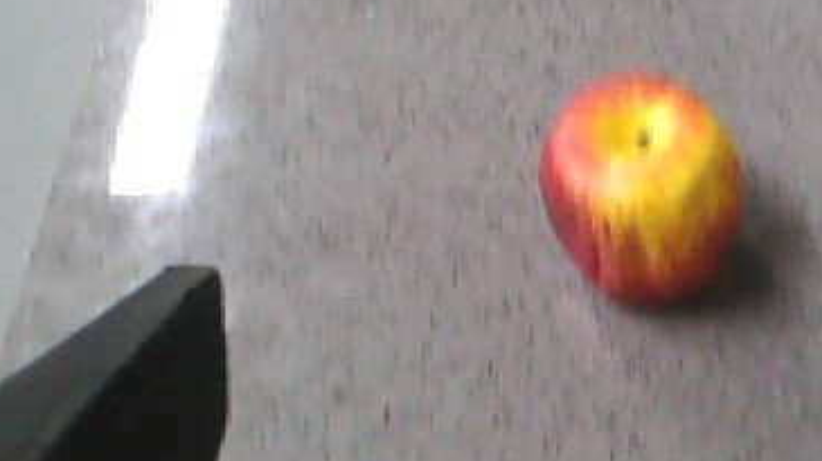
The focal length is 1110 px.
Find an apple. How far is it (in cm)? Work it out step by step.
Location: (642, 181)
Opposite edges: (565, 108), (719, 263)
Size in pixels = √((719 - 565)² + (263 - 108)²) = 218 px
Real size ≈ 7.8 cm
Distance from the camera = focal length · real size / size in pixels = 1110 · 7.8 / 218 = 39.7 cm
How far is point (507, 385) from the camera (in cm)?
39.2
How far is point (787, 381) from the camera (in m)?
0.39
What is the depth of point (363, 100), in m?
0.49
